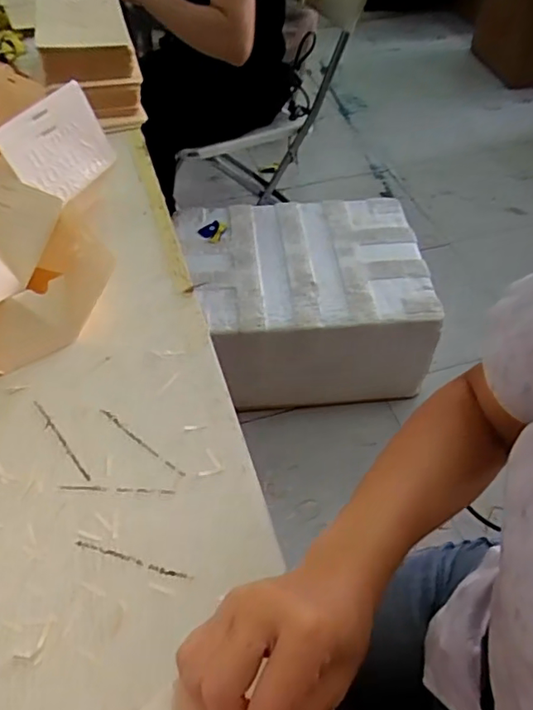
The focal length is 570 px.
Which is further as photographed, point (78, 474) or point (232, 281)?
point (232, 281)

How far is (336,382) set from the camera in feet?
4.346

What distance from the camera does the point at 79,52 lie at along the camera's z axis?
779mm

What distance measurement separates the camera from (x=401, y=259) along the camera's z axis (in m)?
1.303

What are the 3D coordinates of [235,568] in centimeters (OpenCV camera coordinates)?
(-2.2, 15.4, 41.2)

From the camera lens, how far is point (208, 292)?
120.5 cm

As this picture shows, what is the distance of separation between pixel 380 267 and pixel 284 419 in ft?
1.365

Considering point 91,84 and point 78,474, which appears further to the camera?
point 91,84

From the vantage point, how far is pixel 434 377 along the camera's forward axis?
1.421 m

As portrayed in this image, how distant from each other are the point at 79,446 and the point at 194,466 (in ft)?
0.329

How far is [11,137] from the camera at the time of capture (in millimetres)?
546

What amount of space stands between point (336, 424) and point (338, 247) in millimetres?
419

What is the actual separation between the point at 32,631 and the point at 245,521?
0.530 ft

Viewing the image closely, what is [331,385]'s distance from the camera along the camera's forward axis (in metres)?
1.329

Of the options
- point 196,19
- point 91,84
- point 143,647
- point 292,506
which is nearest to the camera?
point 143,647

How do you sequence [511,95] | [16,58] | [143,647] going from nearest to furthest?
[143,647]
[16,58]
[511,95]

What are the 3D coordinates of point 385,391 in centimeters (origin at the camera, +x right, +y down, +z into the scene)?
(28.5, 8.8, 136.4)

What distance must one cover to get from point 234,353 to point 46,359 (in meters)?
0.690

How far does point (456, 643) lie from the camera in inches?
17.65

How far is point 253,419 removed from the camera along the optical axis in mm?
1339

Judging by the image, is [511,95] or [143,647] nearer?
[143,647]

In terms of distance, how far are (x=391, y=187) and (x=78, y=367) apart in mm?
1681

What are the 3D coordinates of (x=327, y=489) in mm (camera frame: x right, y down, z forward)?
(133, 294, 1243)
